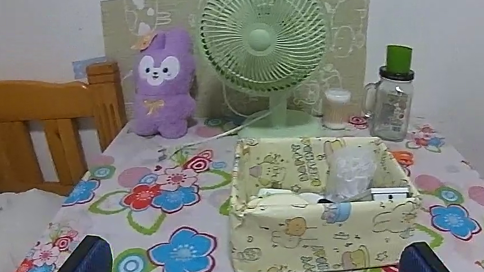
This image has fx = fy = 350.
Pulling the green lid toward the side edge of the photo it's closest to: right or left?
right
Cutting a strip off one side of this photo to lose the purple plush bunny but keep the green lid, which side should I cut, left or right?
left
